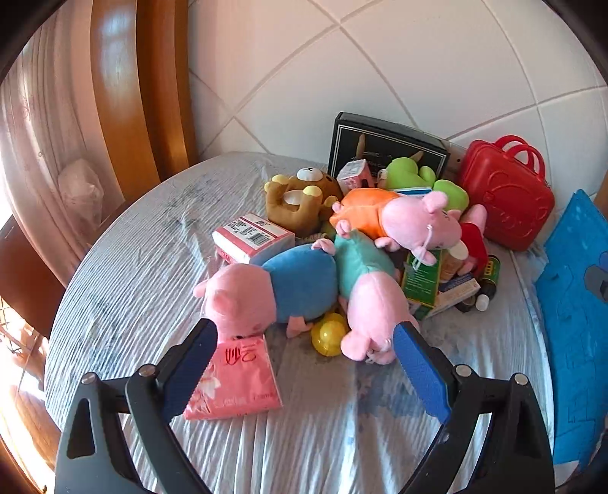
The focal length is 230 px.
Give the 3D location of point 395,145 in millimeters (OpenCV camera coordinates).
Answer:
(206, -248, 447)

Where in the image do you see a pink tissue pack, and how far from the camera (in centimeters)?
(234, 380), 22.1 centimeters

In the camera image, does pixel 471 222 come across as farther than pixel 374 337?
Yes

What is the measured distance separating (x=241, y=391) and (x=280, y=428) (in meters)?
0.076

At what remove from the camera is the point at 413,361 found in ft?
0.287

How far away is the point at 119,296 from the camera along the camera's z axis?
0.326 metres

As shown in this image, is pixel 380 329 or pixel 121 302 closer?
pixel 380 329

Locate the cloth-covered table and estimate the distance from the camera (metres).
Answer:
(323, 437), 0.222 metres

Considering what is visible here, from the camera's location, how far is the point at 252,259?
1.033ft

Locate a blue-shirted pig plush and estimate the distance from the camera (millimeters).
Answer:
[274, 293], 270 millimeters

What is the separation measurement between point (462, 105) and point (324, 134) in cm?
40.9

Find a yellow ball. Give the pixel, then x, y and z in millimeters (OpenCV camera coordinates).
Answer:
[329, 338], at (31, 95, 263)

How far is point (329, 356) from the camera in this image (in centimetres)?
29.8

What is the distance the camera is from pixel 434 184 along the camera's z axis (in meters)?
0.420

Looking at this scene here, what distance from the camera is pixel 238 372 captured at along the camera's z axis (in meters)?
0.226

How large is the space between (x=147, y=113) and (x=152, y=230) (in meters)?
0.418

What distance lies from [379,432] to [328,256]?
24.4 centimetres

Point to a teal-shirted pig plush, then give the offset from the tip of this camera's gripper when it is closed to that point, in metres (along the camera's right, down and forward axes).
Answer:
(365,300), offset (0.066, 0.010, 0.106)

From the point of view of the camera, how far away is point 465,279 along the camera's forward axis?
1.149 ft

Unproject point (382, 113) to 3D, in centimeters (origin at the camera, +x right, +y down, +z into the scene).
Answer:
(21.0, -37.9, 50.8)

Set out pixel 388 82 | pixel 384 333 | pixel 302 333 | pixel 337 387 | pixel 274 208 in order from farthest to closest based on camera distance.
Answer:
pixel 388 82 → pixel 274 208 → pixel 302 333 → pixel 337 387 → pixel 384 333

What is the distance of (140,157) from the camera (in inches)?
24.29
